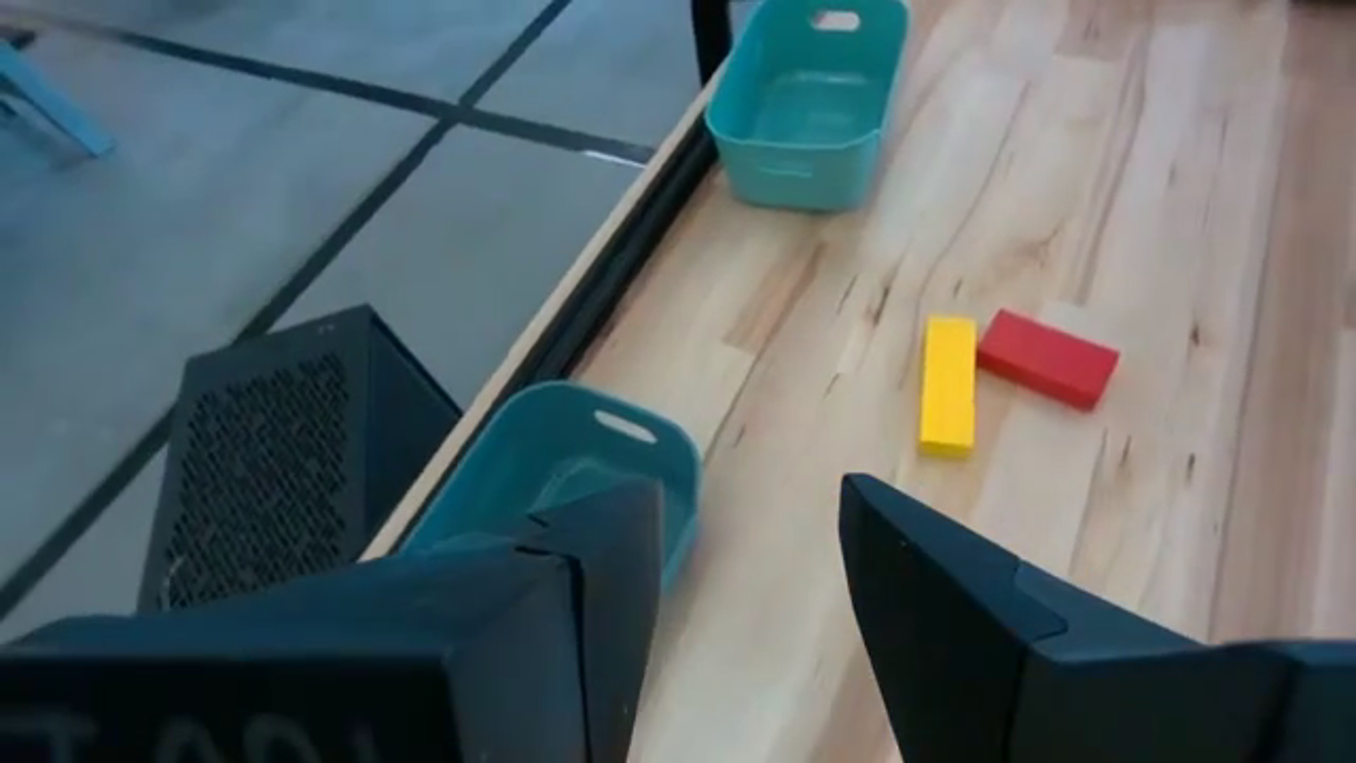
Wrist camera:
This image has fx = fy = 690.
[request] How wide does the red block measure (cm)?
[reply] 3.3 cm
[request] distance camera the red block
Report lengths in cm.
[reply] 34.3 cm
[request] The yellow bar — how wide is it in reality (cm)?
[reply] 2.4 cm
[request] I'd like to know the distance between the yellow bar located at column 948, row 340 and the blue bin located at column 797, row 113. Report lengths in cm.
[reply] 22.2 cm
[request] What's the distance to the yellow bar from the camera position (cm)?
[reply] 35.4 cm
